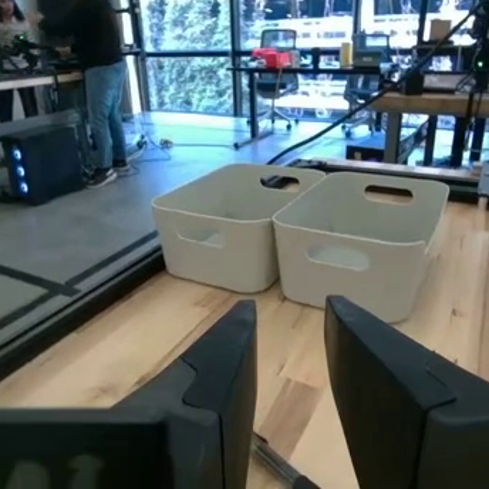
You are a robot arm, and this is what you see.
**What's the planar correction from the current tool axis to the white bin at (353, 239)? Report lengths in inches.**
right 3.0, then down 3.0

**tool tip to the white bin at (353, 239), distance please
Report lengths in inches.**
11.2

